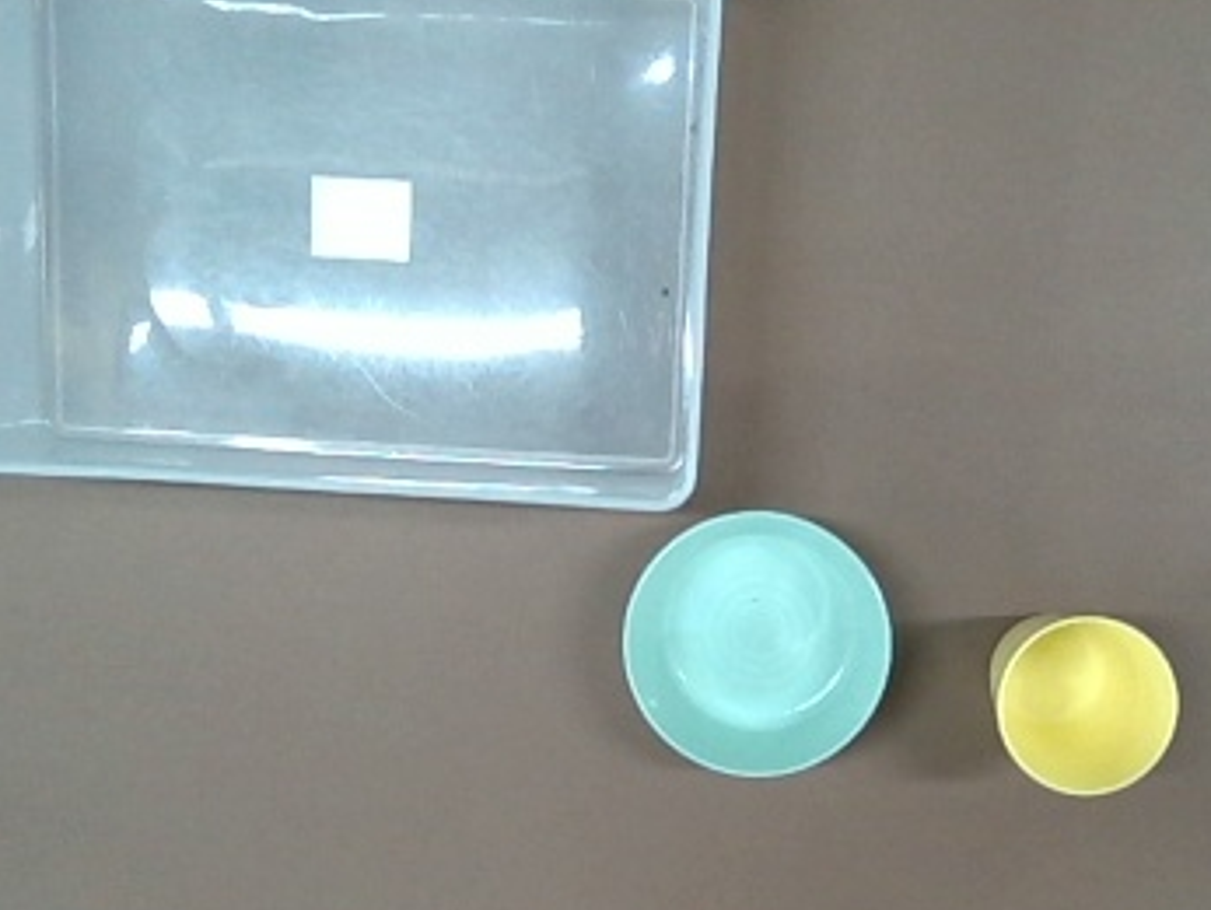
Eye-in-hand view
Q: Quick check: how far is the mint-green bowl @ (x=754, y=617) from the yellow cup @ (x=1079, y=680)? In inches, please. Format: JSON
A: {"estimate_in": 6.2}
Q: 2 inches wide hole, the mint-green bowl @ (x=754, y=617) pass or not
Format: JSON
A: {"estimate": false}
